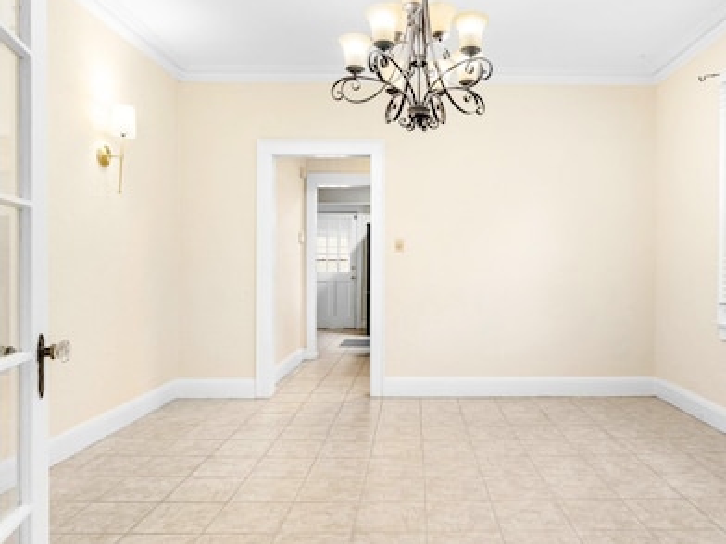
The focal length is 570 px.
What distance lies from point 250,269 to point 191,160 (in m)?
1.00

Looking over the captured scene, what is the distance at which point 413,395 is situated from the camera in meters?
4.61

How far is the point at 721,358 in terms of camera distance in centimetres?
345

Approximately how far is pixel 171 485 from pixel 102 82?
95.7 inches

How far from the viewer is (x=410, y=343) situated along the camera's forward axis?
4635mm

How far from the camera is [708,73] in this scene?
3.58m

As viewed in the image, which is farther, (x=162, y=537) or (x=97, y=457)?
(x=97, y=457)

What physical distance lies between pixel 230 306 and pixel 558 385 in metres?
2.73

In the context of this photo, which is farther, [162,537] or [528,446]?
[528,446]

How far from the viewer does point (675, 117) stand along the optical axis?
408cm

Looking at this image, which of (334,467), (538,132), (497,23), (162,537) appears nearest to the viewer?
(162,537)

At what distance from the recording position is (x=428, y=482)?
2.81 meters

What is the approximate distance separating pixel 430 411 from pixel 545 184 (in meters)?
2.03

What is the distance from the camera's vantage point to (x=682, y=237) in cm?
397

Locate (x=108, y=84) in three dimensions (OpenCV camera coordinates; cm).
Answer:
(-156, -117, 377)

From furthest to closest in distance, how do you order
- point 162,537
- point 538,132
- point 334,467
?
point 538,132 > point 334,467 > point 162,537

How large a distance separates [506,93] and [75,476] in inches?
152

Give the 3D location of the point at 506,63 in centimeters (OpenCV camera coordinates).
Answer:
(113, -162, 432)

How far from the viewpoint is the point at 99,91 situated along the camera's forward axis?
12.0 feet

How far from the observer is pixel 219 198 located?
4751 millimetres

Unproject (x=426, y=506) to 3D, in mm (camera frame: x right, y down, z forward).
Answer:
(293, 1039, 2525)

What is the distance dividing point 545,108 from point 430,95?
198 cm
